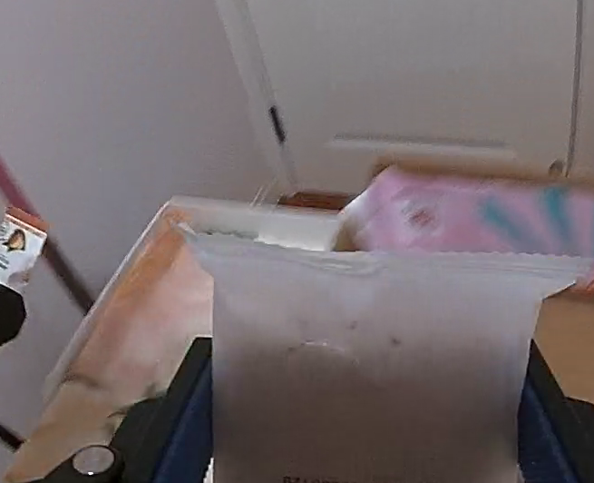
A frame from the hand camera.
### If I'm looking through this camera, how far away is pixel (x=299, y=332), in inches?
4.2 in

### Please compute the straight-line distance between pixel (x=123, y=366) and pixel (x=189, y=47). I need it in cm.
93.6 cm

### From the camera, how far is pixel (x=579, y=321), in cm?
31.1 cm

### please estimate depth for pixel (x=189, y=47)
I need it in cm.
116.2 cm

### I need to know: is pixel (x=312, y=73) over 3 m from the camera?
No

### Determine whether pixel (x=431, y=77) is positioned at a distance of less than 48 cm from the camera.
No

